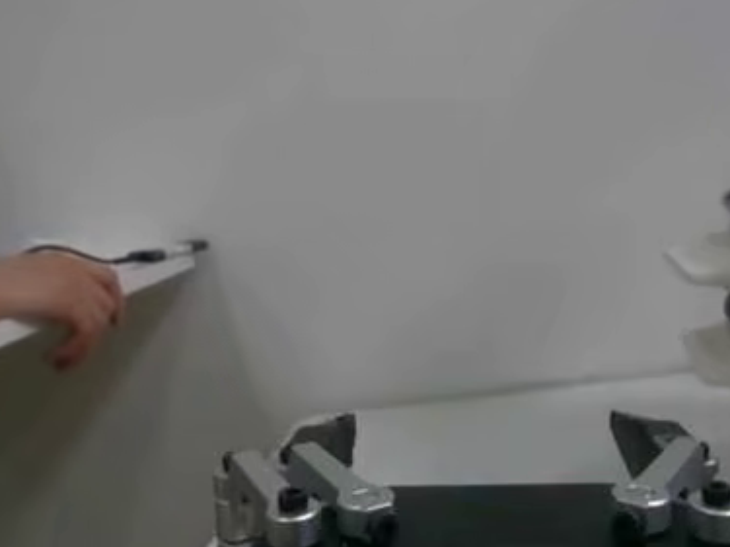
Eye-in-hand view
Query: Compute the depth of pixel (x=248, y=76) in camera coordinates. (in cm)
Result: Roughly 69.1 centimetres.
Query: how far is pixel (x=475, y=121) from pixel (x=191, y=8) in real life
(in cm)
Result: Roughly 31.6 centimetres.
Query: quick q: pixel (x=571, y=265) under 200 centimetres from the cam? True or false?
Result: True.
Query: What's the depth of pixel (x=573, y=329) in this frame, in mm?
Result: Roughly 676 millimetres.
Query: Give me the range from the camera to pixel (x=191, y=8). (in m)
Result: Roughly 0.688 metres.
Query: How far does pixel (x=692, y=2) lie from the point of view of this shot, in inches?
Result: Roughly 22.9 inches.
